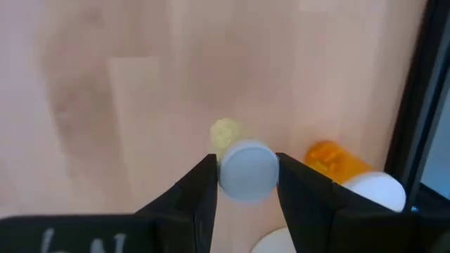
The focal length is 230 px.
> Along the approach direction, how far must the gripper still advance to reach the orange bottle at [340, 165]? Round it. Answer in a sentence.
Along the gripper's pointing direction, the orange bottle at [340, 165] lies ahead of the fingertips by 5 centimeters.
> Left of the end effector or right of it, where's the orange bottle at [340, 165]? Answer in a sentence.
With the gripper as reference, the orange bottle at [340, 165] sits to the right.
